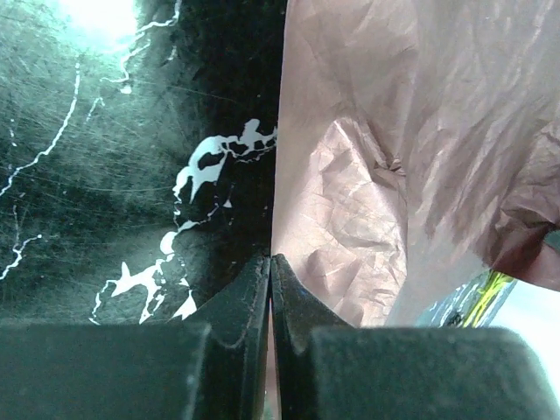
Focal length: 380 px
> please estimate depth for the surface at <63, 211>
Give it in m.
about 0.113 m
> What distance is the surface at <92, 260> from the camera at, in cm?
about 12.7 cm
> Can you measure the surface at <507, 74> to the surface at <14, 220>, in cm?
about 29.2 cm
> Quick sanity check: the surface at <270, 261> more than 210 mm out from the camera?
nope
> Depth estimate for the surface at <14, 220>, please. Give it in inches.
about 4.1 in
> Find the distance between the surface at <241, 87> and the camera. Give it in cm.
about 13.5 cm
